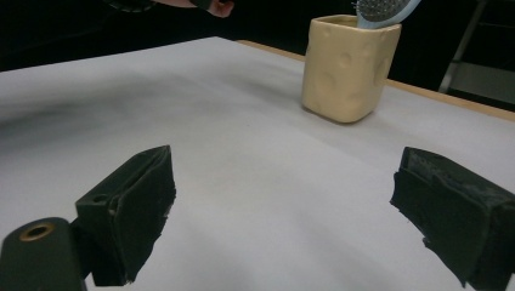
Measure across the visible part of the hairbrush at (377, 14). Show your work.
Physical size ≈ 5.6 cm
Opposite edges: (357, 14), (408, 14)
Size in pixels = 408 − 357 = 51 px
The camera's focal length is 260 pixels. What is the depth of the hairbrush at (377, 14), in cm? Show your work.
Depth = focal length × physical size / size in pixels = 260 × 5.6 / 51 = 28.5 cm
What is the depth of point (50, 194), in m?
0.217
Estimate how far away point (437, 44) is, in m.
1.397
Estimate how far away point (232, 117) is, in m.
0.334
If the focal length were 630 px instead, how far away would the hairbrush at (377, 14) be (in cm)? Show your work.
Depth = focal length × physical size / size in pixels = 630 × 5.6 / 51 = 69.2 cm
